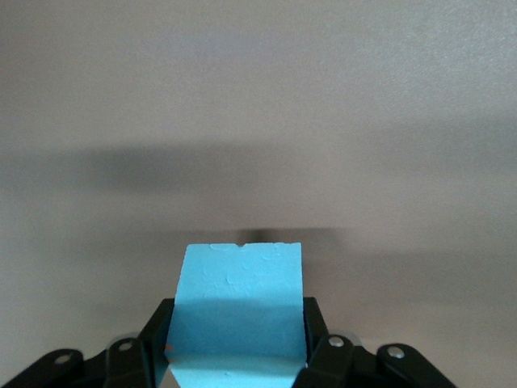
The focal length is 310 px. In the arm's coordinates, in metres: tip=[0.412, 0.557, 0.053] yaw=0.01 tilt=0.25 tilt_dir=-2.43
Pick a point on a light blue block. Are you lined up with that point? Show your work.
Light blue block: pixel (240, 307)
Where the gripper would land: (239, 309)
Offset right in the image ≈ 0.006 m
Offset up in the image ≈ 0.016 m
Image right, in the arm's axes = (cos(yaw), sin(yaw)) = (cos(0.01), sin(0.01)) = (1.000, 0.010)
Image up, in the arm's axes = (-sin(yaw), cos(yaw)) = (-0.010, 1.000)
Move = offset right · image right + offset up · image up = 0.006 · (1.000, 0.010) + 0.016 · (-0.010, 1.000) = (0.006, 0.016) m
Goal = tip + move = (0.412, 0.557) + (0.006, 0.016) = (0.418, 0.573) m
Length of the move = √(0.006² + 0.016²) = 0.017 m
Lined up (within 0.02 m)? 0.017 < 0.02, so yes
